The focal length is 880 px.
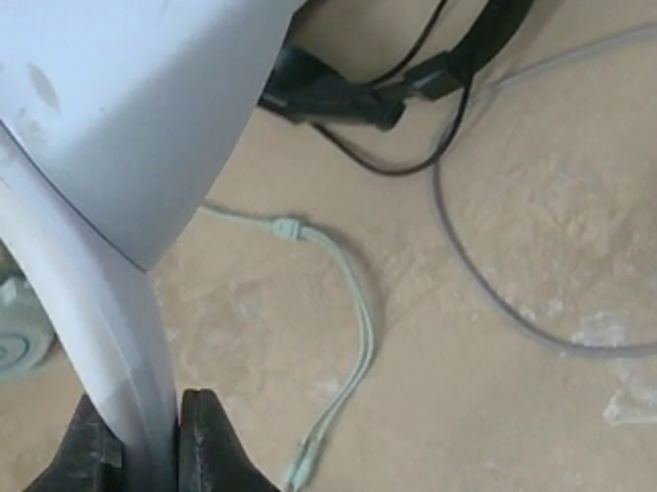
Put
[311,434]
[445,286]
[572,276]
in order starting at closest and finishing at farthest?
[572,276] → [445,286] → [311,434]

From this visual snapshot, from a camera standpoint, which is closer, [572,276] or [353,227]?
[572,276]

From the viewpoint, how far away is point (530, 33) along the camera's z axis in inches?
19.26

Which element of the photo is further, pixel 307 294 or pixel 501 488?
pixel 307 294

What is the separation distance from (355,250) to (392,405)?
0.094m

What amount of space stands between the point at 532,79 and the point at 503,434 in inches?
7.27

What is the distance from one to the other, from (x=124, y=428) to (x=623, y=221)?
1.272 ft

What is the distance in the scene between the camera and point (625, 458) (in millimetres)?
453

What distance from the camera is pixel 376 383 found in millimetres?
523

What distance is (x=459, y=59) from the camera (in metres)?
0.464

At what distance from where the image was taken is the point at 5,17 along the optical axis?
0.102 meters

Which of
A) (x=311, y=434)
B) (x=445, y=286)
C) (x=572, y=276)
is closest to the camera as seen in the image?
(x=572, y=276)

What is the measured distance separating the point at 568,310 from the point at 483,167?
88 millimetres

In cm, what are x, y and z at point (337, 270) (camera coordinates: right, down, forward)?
(0.3, 1.5, 54.0)

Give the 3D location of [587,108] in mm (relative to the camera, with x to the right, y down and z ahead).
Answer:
(124, -66, 471)

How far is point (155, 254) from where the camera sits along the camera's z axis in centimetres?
11.9

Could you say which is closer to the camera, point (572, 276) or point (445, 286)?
point (572, 276)

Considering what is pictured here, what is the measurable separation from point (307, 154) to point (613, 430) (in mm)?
233

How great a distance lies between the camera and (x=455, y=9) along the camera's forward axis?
507mm

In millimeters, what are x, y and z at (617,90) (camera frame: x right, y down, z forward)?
(136, -74, 465)

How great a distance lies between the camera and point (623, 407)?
0.455m

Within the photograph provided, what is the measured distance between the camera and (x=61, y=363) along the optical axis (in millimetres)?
662
